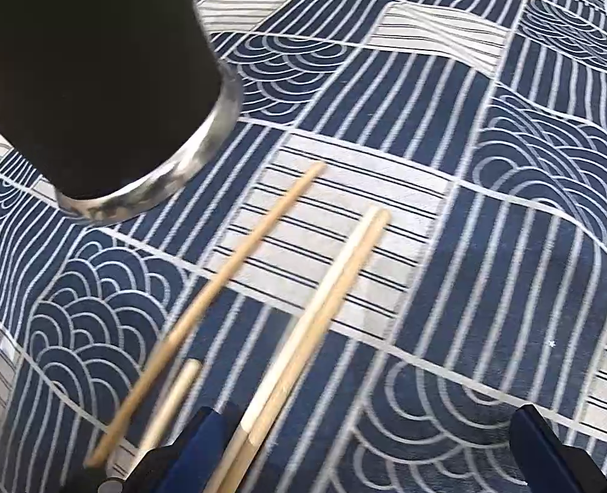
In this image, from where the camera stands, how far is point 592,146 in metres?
0.139

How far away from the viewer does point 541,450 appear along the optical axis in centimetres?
7.2

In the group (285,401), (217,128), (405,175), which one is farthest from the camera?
(217,128)

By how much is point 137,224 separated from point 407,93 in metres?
0.136

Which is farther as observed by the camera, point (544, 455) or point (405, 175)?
point (405, 175)

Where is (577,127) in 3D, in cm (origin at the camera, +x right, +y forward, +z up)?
(13.3, 14.5, 6.8)

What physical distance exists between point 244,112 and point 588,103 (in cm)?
18.4

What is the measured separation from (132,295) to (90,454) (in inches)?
2.66

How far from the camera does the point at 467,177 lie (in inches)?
5.49

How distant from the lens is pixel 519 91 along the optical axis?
0.521 ft

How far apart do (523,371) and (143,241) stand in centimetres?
15.6

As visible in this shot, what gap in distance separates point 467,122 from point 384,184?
0.053m

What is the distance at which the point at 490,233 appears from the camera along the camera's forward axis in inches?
5.02

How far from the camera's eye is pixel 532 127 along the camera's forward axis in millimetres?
147

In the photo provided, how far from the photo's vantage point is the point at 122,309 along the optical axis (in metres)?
0.139

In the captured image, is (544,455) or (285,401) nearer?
(544,455)

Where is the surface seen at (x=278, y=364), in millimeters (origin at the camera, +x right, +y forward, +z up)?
(-9, 119, -39)

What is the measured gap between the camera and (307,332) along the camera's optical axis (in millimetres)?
122

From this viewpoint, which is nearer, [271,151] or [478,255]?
[478,255]

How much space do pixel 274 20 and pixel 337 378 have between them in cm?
21.9

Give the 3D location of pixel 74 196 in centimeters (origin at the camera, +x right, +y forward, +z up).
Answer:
(-11.0, 15.4, 2.8)

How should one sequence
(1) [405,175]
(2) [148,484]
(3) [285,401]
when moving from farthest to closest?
(1) [405,175]
(3) [285,401]
(2) [148,484]

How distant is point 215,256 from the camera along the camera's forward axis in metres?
0.141
